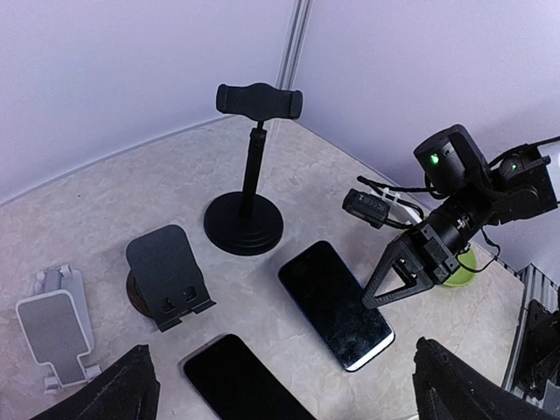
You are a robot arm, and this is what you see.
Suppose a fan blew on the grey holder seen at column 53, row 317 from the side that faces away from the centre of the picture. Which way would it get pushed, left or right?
right
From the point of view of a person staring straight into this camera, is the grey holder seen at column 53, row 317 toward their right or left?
right
